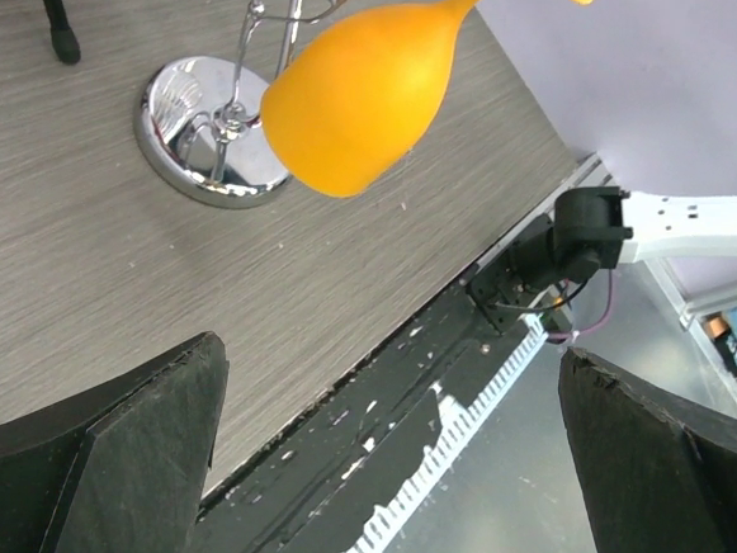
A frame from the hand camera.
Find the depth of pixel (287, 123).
0.302 metres
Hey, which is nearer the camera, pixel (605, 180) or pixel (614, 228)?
pixel (614, 228)
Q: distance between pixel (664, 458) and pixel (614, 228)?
0.491 metres
